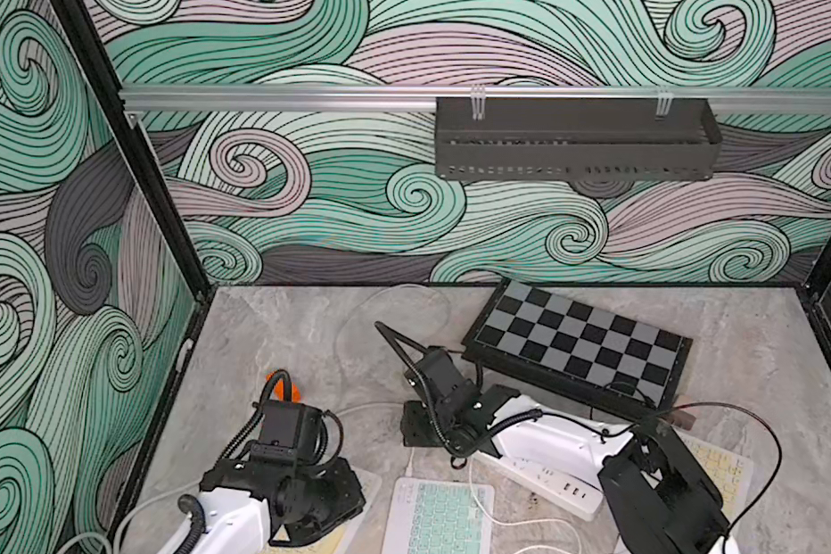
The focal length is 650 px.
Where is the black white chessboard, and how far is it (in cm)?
(523, 329), 112.1 cm
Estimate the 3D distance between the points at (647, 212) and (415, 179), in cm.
42.1
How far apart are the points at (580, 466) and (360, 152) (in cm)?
66.8
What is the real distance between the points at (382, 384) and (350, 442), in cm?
11.8
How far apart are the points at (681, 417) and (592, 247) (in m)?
0.377
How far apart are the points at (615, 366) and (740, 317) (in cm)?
30.1
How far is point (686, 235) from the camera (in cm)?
121.3
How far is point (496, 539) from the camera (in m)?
0.918
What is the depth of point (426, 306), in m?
1.216
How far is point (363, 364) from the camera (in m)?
1.128
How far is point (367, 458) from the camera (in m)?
1.002
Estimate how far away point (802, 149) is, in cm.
106.7
